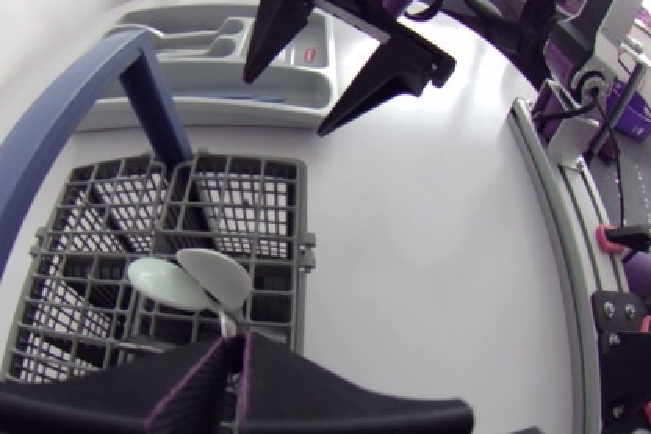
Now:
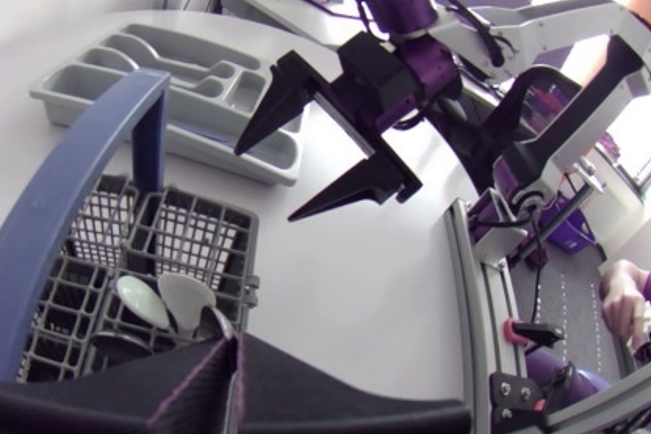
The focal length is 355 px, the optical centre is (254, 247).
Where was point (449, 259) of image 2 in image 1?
[524, 168]
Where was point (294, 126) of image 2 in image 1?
[322, 60]
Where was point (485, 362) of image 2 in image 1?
[584, 280]
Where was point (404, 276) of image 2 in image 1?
[480, 196]
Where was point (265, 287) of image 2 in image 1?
[328, 241]
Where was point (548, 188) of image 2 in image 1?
[605, 66]
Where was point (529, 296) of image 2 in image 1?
[610, 194]
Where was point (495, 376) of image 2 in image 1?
[596, 296]
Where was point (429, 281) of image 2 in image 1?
[508, 196]
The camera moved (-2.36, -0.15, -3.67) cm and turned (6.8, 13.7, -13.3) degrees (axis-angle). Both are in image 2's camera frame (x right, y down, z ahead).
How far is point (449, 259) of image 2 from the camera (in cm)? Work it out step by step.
Match in image 1: (524, 168)
Lens distortion: too large to triangulate
Depth by eye ≈ 44.0 cm
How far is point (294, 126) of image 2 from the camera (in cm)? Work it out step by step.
Match in image 1: (322, 60)
Lens distortion: too large to triangulate
Depth by eye ≈ 49.1 cm
